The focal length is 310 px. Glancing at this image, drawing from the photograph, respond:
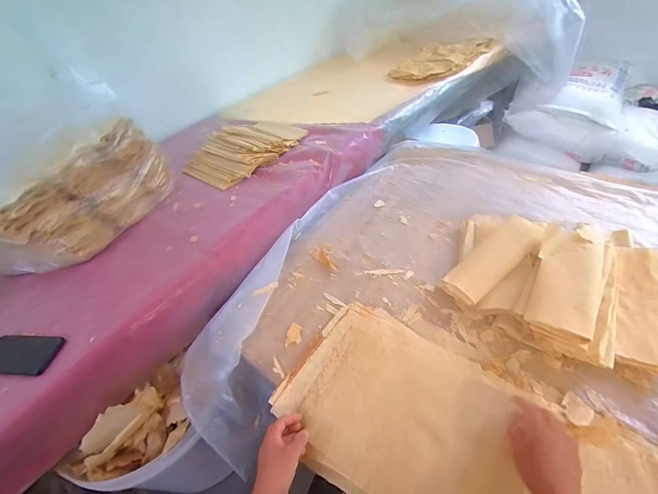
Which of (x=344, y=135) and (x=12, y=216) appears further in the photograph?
(x=344, y=135)

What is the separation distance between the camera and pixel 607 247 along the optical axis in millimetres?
657

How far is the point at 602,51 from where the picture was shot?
1860 millimetres

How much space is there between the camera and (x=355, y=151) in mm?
1021

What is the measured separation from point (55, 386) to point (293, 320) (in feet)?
1.532

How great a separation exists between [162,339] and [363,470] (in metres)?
0.507

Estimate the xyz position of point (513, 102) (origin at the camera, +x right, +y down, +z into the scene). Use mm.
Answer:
(953, -748, 1598)

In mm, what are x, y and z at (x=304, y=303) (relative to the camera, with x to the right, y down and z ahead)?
(-60, 138, 753)

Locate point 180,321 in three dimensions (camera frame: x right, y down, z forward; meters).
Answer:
(-0.352, 0.177, 0.732)

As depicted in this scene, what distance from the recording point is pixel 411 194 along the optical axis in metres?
0.977

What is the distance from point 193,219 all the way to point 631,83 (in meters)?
2.629

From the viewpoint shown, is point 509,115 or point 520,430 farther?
point 509,115

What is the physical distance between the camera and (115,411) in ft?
2.220

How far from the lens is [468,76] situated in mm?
1325

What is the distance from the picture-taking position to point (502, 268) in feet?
2.210

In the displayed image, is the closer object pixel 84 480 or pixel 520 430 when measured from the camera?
pixel 520 430

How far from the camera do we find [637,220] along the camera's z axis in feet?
2.539

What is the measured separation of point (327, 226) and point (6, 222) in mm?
732

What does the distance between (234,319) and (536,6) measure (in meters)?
1.749

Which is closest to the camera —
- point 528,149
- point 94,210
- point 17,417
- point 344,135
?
point 17,417

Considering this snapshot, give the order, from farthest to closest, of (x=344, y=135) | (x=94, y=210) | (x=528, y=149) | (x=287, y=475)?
1. (x=528, y=149)
2. (x=344, y=135)
3. (x=94, y=210)
4. (x=287, y=475)

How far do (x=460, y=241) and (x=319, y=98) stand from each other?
91.5cm

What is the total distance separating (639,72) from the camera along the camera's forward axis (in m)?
1.870
